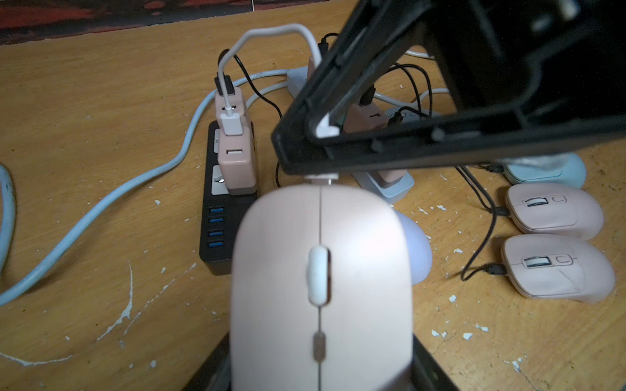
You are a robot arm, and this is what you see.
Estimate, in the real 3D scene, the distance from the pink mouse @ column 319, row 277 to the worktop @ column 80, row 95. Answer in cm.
42 cm
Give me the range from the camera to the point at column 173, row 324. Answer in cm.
19 cm
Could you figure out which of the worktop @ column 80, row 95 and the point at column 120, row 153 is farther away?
the worktop @ column 80, row 95
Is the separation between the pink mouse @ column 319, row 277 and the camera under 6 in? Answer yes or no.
yes
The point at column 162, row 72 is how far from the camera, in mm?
350 mm
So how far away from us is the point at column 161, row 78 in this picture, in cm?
34 cm
